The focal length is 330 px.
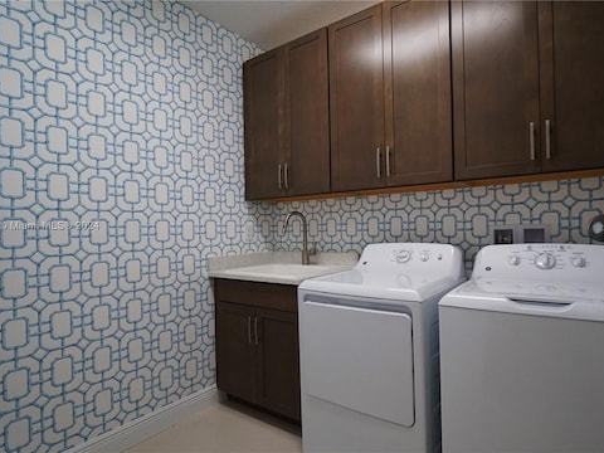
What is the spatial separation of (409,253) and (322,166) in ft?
2.40

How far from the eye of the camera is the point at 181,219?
214cm

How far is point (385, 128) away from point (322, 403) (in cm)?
140

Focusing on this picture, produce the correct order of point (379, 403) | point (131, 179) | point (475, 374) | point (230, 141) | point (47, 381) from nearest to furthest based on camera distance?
point (475, 374) < point (379, 403) < point (47, 381) < point (131, 179) < point (230, 141)

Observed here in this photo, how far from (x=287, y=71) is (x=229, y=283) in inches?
56.5

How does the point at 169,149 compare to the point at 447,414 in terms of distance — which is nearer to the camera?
the point at 447,414

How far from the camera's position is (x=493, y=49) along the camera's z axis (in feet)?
4.41

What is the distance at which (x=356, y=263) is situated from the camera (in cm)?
216

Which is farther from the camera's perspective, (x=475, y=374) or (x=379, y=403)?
(x=379, y=403)

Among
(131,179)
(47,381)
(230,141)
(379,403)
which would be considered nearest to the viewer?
(379,403)

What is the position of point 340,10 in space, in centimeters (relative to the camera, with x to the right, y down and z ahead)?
(25, -136, 205)

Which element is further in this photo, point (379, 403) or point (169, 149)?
point (169, 149)

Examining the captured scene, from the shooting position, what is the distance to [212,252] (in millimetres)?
2297

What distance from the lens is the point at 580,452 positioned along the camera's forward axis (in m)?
0.88

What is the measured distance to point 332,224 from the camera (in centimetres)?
234

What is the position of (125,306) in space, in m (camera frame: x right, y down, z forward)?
(-0.93, 0.43, 1.89)

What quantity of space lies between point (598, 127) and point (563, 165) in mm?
176

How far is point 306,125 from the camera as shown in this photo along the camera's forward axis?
206cm

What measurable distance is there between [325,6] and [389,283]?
1.74m

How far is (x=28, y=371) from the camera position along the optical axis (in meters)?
1.59

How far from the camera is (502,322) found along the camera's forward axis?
101 centimetres

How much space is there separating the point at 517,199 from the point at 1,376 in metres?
2.48

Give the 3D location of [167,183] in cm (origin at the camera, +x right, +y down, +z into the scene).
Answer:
(-79, -26, 208)
